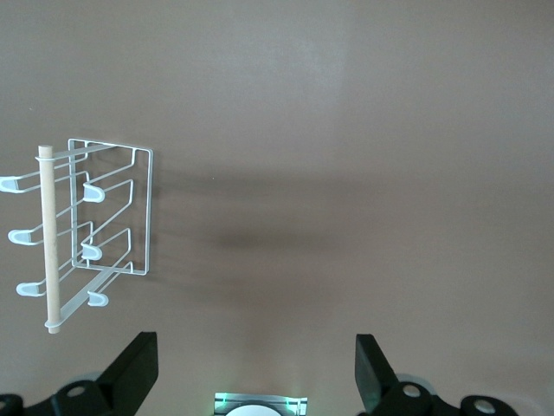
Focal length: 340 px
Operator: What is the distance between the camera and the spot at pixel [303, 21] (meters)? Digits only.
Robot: 0.500
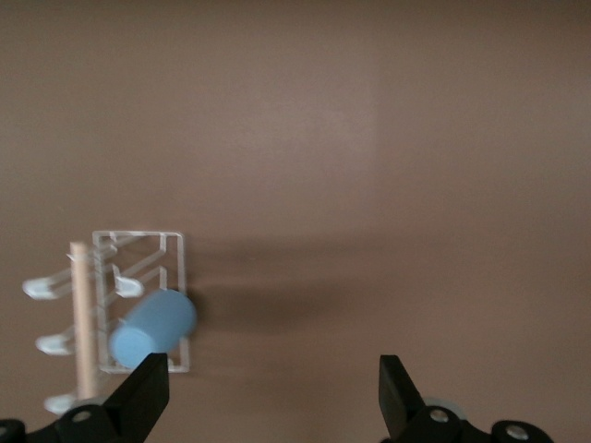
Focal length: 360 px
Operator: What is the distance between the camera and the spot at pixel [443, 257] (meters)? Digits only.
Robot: 0.577
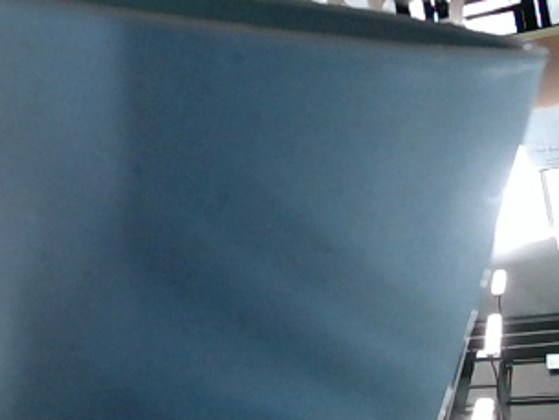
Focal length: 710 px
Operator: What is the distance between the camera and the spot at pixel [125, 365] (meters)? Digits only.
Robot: 0.084
